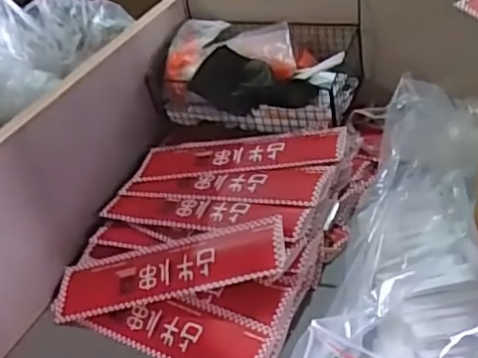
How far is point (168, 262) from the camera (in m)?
0.671
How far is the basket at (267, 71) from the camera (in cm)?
85.9
